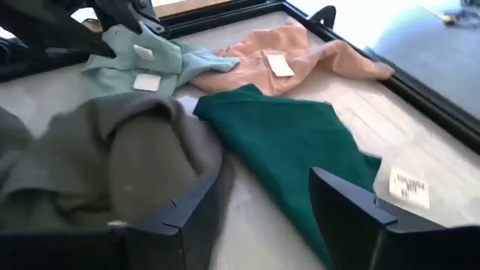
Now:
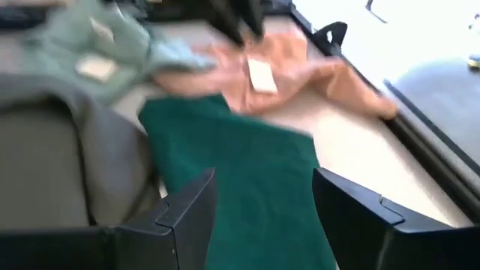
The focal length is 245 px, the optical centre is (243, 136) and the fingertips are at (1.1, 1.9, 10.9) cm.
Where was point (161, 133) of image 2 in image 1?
[223, 120]
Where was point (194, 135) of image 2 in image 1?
[247, 118]
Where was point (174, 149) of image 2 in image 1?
[236, 130]
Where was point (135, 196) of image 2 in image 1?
[219, 169]
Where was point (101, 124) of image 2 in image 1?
[187, 119]
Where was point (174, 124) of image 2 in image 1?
[229, 113]
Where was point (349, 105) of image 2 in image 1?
[352, 75]
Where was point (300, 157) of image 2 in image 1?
[328, 120]
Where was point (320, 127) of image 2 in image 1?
[335, 96]
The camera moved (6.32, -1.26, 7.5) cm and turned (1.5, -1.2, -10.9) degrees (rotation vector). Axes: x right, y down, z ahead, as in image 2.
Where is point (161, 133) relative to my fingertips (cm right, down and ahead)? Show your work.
Match in image 1: (223, 120)
Lens distortion: small
Corrected for the turn = (223, 120) rotated by (-1.5, 1.2, 10.9) degrees = (231, 123)
Shift in x = 231 - 161 = 70 px
Pixels from centre = 231 - 243 = -12 px
Depth = (focal length · move right - pixels from centre · move ahead) / shift = (245 · 6.32 - (-12) · 7.5) / 70 = (1548.4 - (-90)) / 70 = 1638.4 / 70 = 23.4 cm
Right of the camera = (x - centre x) · depth / focal length = (161 - 243) · 23.4 / 245 = -7.8 cm
Down from the camera = (y - centre y) · depth / focal length = (133 - 136) · 23.4 / 245 = -0.3 cm
From the fingertips = (right, down, depth) - fingertips = (-7.8, -0.3, 23.4) - (1.1, 1.9, 10.9) = (-8.9, -2.2, 12.5) cm
Between the fingers? no
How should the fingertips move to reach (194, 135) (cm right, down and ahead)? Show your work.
Match in image 1: (247, 118)
Lens distortion: small
Corrected for the turn = (247, 118) rotated by (-1.5, 1.2, 10.9) degrees = (255, 126)
Shift in x = 255 - 194 = 61 px
Pixels from centre = 255 - 243 = 12 px
Depth = (focal length · move right - pixels from centre · move ahead) / shift = (245 · 6.32 - 12 · 7.5) / 61 = (1548.4 - 90) / 61 = 1458.4 / 61 = 23.9 cm
Right of the camera = (x - centre x) · depth / focal length = (194 - 243) · 23.9 / 245 = -4.8 cm
Down from the camera = (y - centre y) · depth / focal length = (135 - 136) · 23.9 / 245 = -0.1 cm
From the fingertips = (right, down, depth) - fingertips = (-4.8, -0.1, 23.9) - (1.1, 1.9, 10.9) = (-5.9, -2.0, 13.0) cm
Between the fingers? no
